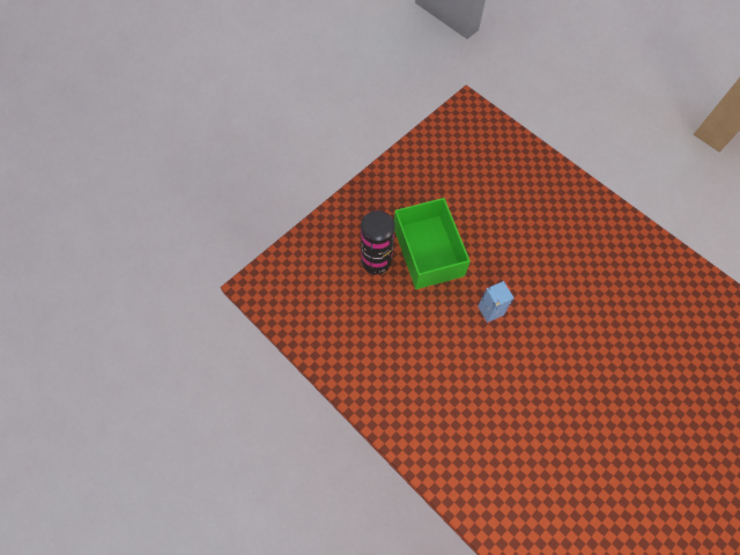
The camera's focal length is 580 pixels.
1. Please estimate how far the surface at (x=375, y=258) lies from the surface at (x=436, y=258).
0.131 m
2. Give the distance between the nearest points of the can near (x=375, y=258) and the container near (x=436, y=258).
0.023 m
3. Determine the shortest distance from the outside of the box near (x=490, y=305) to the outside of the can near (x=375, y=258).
0.164 m
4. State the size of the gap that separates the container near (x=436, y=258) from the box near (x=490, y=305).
0.059 m
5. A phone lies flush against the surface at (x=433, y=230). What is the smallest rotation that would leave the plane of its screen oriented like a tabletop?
0 deg
